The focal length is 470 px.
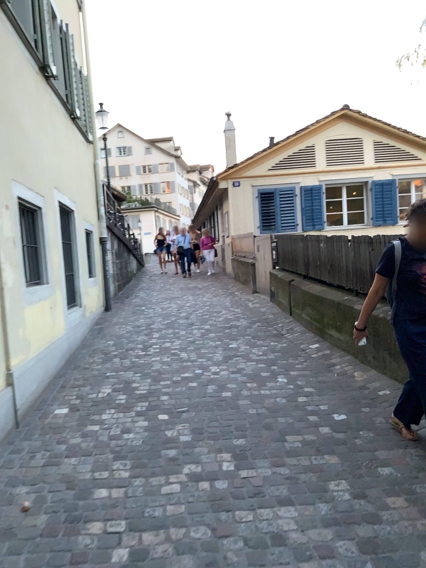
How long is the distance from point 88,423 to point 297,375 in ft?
6.54

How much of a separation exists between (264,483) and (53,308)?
3028 mm

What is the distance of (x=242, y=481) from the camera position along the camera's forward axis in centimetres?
261

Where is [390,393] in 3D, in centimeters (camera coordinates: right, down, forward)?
(143, 92, 379)

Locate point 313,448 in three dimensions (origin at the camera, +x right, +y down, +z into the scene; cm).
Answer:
(63, 107, 297)

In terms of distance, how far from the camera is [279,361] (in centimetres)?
495

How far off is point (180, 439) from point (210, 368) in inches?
66.1

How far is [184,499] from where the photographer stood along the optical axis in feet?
8.02

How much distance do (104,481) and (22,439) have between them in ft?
2.88

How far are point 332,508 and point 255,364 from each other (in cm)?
257

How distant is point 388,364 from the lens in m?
4.16

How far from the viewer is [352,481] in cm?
259

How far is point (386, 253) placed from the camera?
286 cm

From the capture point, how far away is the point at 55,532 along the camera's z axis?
2.19 meters

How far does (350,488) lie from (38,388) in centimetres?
261

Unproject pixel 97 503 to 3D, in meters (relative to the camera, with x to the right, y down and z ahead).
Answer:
(-0.58, 1.15, 2.42)

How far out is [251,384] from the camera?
4250 millimetres

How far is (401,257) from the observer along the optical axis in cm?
276
